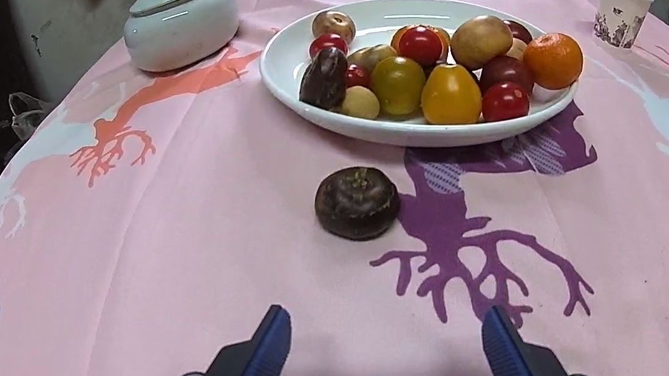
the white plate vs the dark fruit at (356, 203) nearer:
dark fruit
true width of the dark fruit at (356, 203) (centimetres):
4.3
